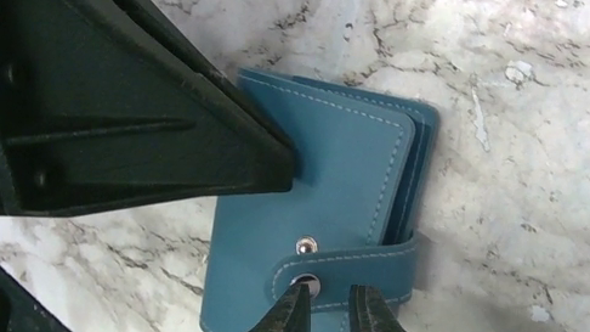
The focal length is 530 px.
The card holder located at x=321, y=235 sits 3.4 cm from the gripper's fingertips.
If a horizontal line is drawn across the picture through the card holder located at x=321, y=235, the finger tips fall below it.
